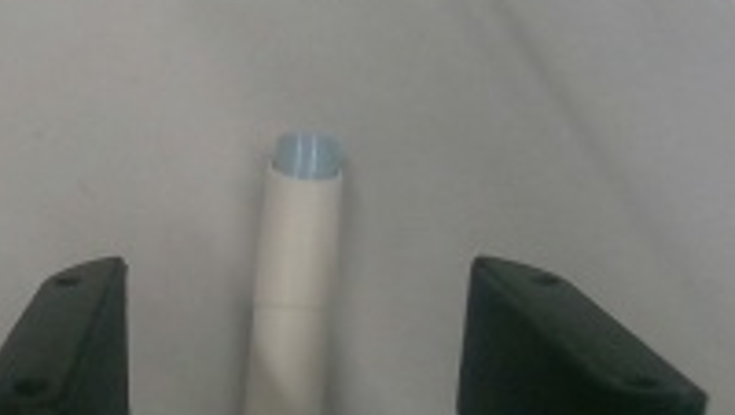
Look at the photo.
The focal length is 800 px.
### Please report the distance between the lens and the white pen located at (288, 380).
~5.1 in

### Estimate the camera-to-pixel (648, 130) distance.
~6.1 in

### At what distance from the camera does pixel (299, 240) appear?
~5.2 in

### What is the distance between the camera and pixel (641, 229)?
~6.0 in

